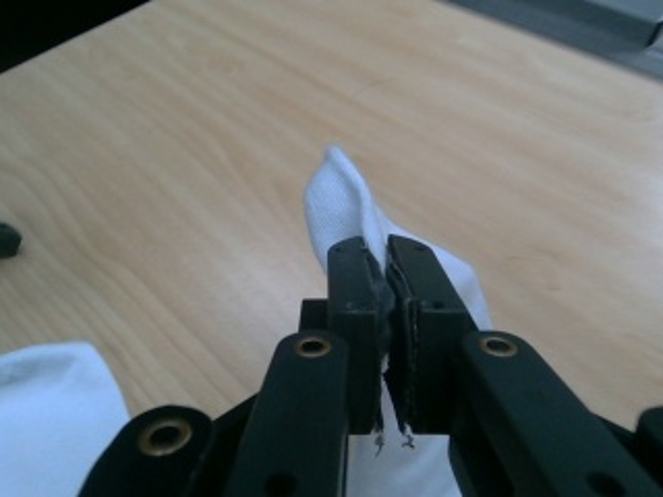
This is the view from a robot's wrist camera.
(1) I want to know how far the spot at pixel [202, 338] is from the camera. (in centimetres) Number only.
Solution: 24.7
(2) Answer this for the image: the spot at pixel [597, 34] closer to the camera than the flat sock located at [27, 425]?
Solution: no
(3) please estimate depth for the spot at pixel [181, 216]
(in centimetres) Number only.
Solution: 29.8
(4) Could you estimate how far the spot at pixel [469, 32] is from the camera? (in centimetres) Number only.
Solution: 39.5
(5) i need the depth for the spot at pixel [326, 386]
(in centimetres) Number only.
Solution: 6.2
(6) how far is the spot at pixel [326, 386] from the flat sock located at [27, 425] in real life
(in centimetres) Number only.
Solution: 23.1
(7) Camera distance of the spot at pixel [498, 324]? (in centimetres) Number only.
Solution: 23.8
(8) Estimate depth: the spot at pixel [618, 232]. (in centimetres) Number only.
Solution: 26.5
